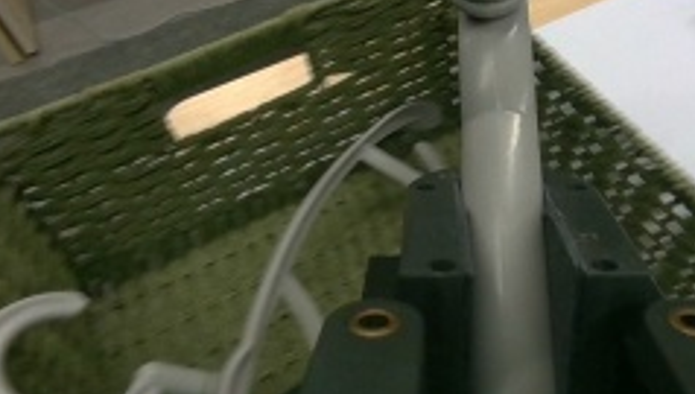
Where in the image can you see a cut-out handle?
[249, 97]

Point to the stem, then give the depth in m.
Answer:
[503, 252], 0.094 m

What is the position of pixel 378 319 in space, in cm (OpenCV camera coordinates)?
(0.4, 1.4, 7.6)

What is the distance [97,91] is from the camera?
31.6 cm

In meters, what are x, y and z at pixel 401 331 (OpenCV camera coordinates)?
(0.006, 0.015, 0.072)

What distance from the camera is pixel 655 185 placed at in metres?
0.246

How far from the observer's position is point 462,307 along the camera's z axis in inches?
3.14

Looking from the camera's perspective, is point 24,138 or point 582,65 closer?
point 24,138

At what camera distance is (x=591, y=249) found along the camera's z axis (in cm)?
8.1

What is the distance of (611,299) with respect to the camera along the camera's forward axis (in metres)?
0.076

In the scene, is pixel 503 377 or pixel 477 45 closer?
pixel 503 377

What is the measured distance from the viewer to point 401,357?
68 millimetres

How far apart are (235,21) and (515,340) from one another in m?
1.659

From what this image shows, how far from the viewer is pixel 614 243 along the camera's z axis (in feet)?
0.271

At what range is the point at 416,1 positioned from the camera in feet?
1.171

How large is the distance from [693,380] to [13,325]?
23.4 centimetres

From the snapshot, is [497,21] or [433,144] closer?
[497,21]

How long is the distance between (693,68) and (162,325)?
0.389 meters

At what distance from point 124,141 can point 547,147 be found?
0.714 ft
